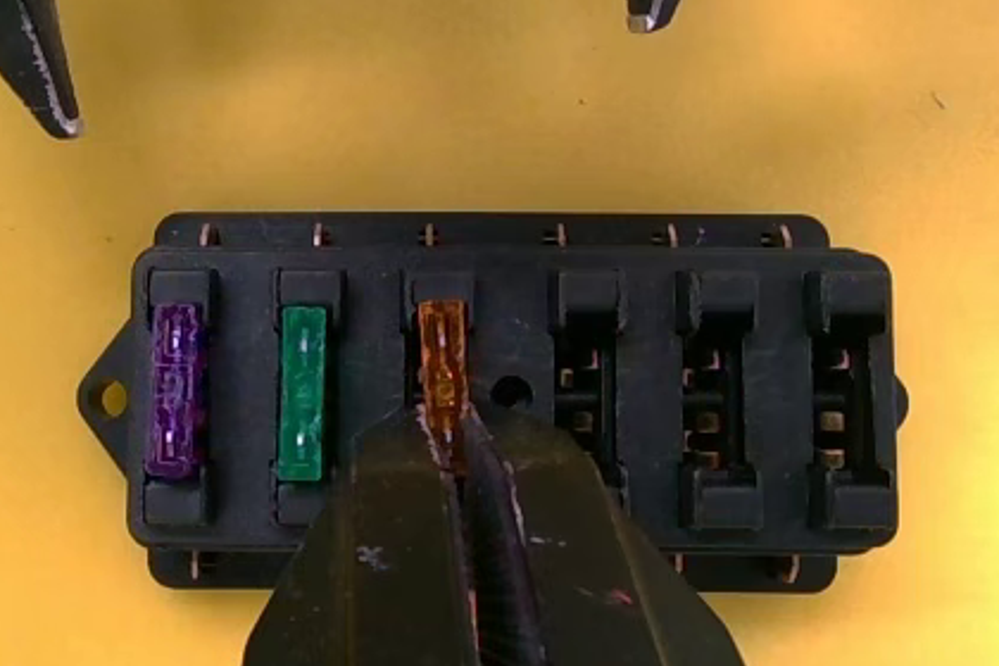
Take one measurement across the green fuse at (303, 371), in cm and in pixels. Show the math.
True size ≈ 1.9 cm
Edge pixels: (300, 482), (305, 306)
Apparent size = √((305 − 300)² + (482 − 306)²) = 176 px
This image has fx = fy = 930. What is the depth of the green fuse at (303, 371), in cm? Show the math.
Distance = focal length × true size / apparent size = 930 × 1.9 / 176 = 10.0 cm
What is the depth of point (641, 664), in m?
0.061
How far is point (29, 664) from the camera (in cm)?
12.5
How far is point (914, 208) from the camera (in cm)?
13.4
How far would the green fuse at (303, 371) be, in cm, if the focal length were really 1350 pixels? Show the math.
Distance = focal length × true size / apparent size = 1350 × 1.9 / 176 = 14.6 cm
